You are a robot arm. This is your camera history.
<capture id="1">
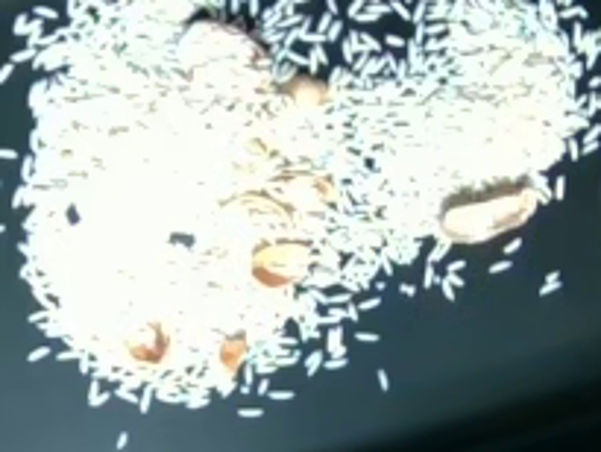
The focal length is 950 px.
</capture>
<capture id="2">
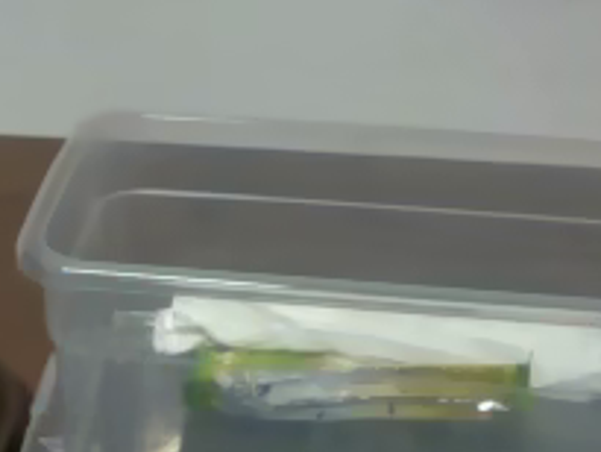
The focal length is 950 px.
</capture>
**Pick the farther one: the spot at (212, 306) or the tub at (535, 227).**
tub at (535, 227)

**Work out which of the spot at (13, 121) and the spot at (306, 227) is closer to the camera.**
spot at (306, 227)

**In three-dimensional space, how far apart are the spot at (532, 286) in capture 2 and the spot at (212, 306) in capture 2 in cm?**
18.5

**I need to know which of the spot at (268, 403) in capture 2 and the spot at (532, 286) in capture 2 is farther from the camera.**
spot at (532, 286) in capture 2

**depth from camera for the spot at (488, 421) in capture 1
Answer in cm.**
28.4

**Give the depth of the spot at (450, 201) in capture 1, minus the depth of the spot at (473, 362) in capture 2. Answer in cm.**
-9.8

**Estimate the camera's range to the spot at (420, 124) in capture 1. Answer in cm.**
27.3

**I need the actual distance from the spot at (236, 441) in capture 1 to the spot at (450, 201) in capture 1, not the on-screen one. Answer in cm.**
9.3

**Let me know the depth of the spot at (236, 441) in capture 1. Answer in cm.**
27.8

